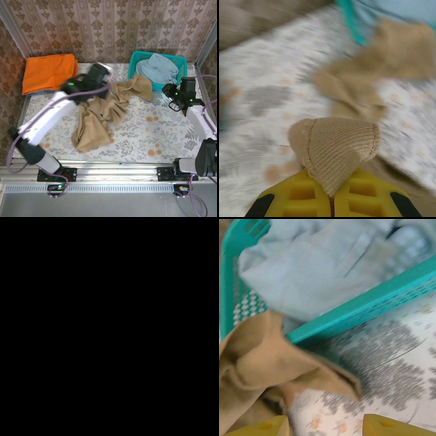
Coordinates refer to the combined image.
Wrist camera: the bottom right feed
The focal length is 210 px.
1. how much do i slide the jaws over and up or down so they're lined up on the basket at (392, 285)
Measure in millimeters.
50 right / 45 up
2. Along the gripper's axis, how far is the basket at (392, 285) ahead of the jaws? Measure in millimeters. Just the number.
88
